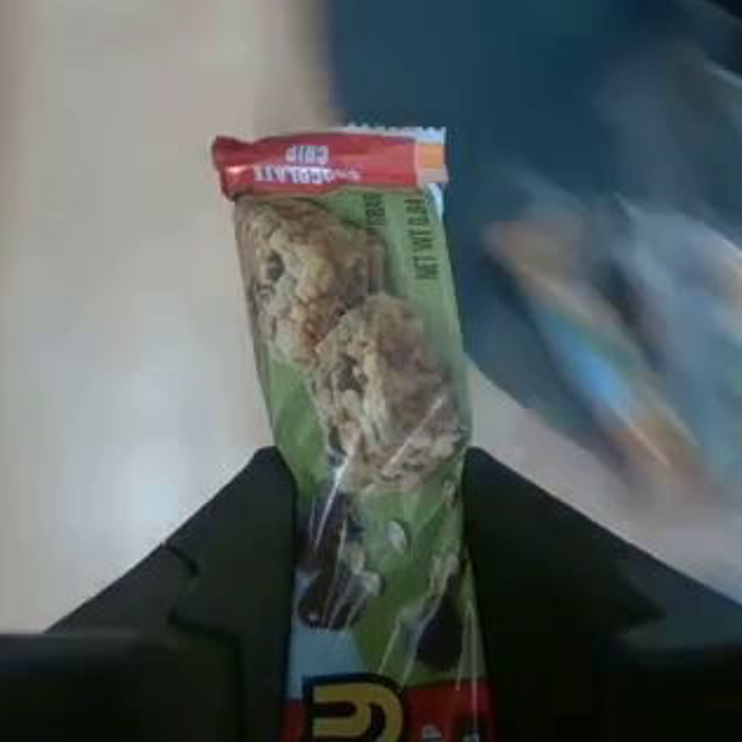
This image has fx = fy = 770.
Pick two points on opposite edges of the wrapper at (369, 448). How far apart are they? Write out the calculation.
Real span ~ 2.4 cm
Endpoints: (285, 457), (470, 439)
Apparent span = sqrt((470 - 285)**2 + (457 - 439)**2) = 186 px
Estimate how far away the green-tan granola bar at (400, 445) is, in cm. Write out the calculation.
Real span ~ 2.5 cm
Endpoints: (284, 458), (471, 438)
Apparent span = sqrt((471 - 284)**2 + (458 - 438)**2) = 188 px
Depth = focal length * real span / apparent span = 770 * 2.5 / 188 = 10.2 cm
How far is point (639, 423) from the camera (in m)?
0.318
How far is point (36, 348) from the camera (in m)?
0.229
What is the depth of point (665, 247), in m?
0.362
